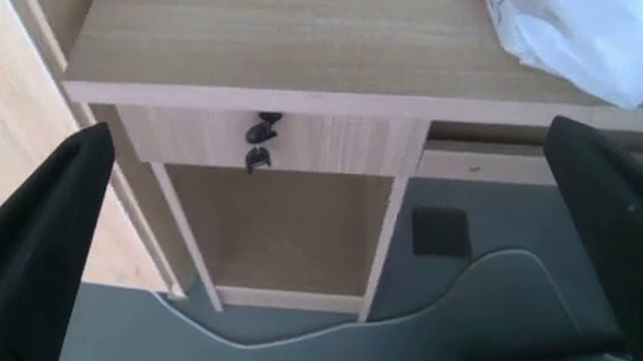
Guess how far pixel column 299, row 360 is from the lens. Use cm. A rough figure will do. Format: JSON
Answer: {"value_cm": 102}
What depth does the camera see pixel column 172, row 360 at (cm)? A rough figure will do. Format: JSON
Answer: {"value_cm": 101}
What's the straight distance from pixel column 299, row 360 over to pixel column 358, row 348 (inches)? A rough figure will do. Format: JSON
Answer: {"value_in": 4}
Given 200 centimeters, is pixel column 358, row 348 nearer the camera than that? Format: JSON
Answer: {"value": true}
